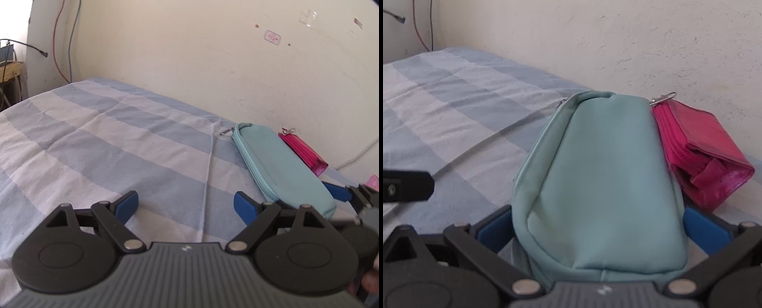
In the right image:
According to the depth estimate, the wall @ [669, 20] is 25.3 centimetres from the camera.
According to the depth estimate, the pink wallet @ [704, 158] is 13.3 centimetres from the camera.
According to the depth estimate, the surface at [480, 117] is 23.0 centimetres from the camera.
